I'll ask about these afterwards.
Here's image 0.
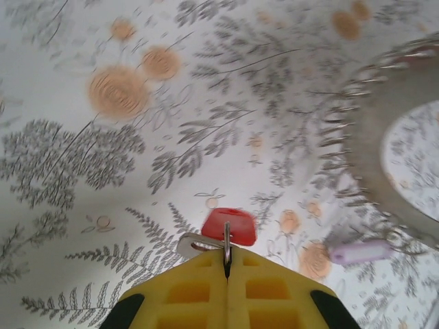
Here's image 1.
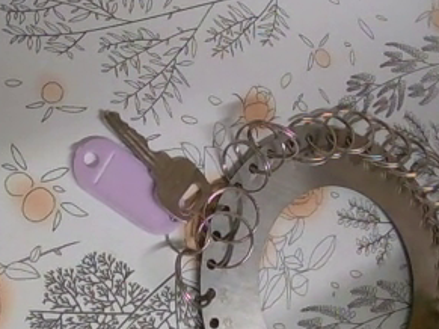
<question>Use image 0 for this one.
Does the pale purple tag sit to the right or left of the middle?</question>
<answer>right</answer>
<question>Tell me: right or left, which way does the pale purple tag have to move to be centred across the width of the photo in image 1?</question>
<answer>right</answer>
